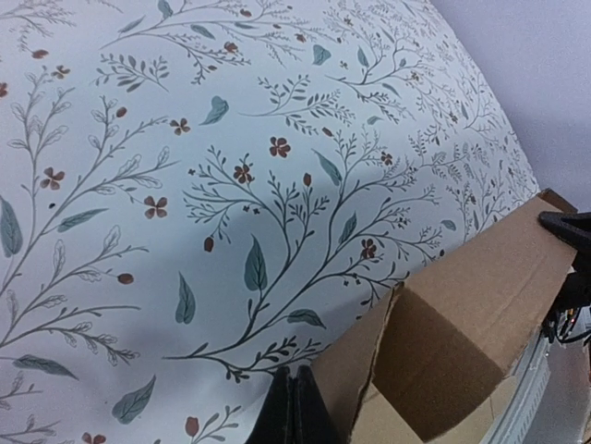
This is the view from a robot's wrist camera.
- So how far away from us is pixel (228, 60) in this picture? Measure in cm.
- around 21.4 cm
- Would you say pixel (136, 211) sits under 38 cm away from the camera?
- yes
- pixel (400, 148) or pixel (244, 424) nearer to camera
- pixel (244, 424)
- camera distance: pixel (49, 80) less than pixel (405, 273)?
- yes
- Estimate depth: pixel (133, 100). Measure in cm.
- around 17.0 cm
